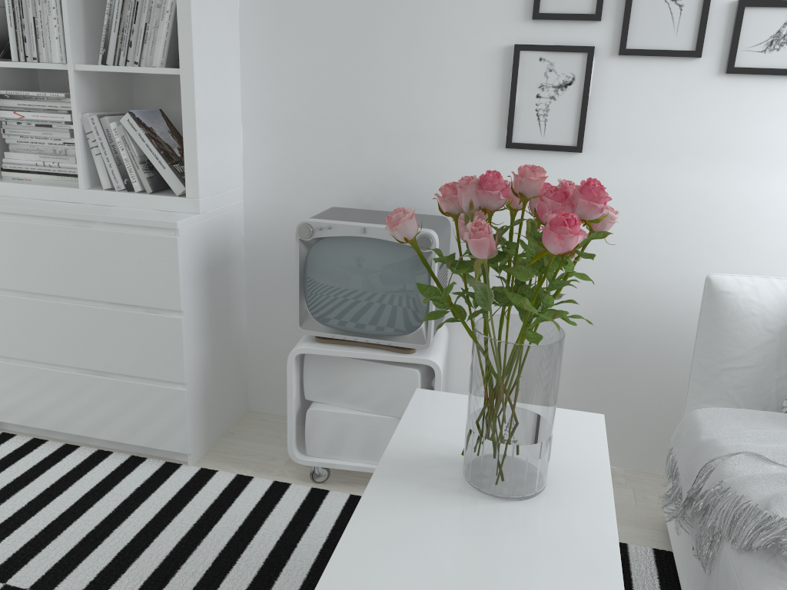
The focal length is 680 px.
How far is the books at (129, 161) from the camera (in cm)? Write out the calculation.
Endpoints: (114, 121), (139, 191)
Physical size ~ 24.4 cm
Apparent size = sqrt((139 - 114)**2 + (191 - 121)**2) = 74 px
Depth = focal length * physical size / apparent size = 680 * 24.4 / 74 = 224.2 cm
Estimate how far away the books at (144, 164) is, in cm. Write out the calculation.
Endpoints: (117, 123), (167, 189)
Physical size ~ 26.8 cm
Apparent size = sqrt((167 - 117)**2 + (189 - 123)**2) = 83 px
Depth = focal length * physical size / apparent size = 680 * 26.8 / 83 = 219.6 cm
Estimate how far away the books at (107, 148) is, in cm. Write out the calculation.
Endpoints: (91, 114), (122, 190)
Physical size ~ 27.1 cm
Apparent size = sqrt((122 - 91)**2 + (190 - 114)**2) = 82 px
Depth = focal length * physical size / apparent size = 680 * 27.1 / 82 = 224.7 cm
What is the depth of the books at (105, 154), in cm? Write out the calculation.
Endpoints: (87, 113), (116, 190)
Physical size ~ 27.2 cm
Apparent size = sqrt((116 - 87)**2 + (190 - 113)**2) = 82 px
Depth = focal length * physical size / apparent size = 680 * 27.2 / 82 = 225.6 cm
